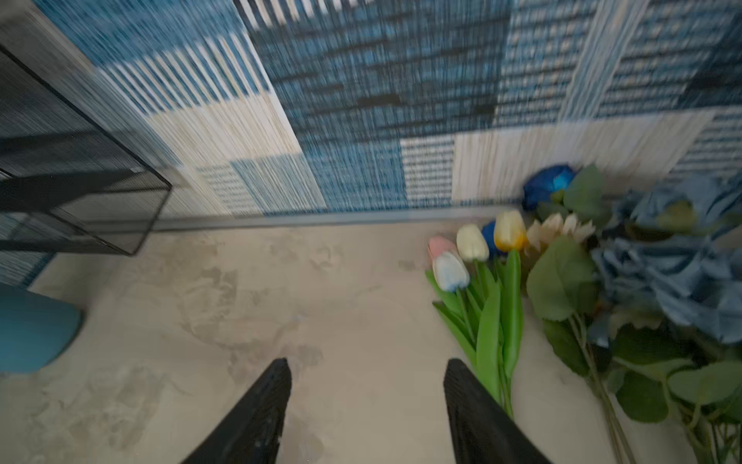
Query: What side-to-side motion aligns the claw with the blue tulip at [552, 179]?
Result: 23.0 centimeters to the right
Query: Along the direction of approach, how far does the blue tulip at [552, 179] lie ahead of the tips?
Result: 24.6 centimeters
